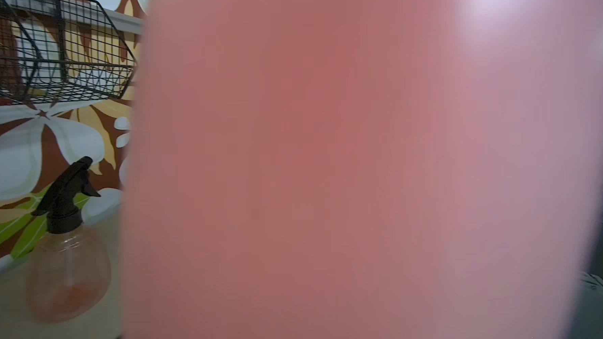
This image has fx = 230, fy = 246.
lateral gap from the fingertips to the black nozzle seen at [65, 195] ... Left by 30.3 cm
the black nozzle seen at [65, 195] z-depth ... 29.2 cm
the orange bottle seen at [69, 276] L/R of the jaws ... Left
